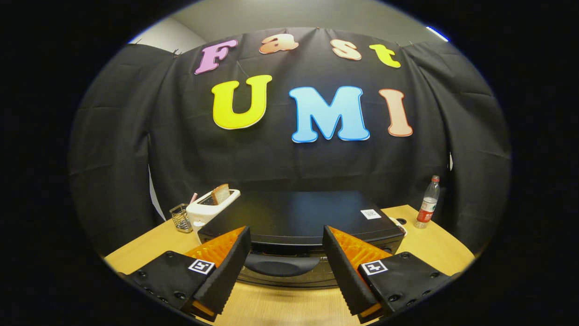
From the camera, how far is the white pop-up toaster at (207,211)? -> 12.6 inches.
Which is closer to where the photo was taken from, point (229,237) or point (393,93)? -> Point (229,237).
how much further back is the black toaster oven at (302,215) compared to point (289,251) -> 3.3 inches.
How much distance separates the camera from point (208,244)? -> 3.6 inches.
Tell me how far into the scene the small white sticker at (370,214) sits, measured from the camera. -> 9.1 inches.
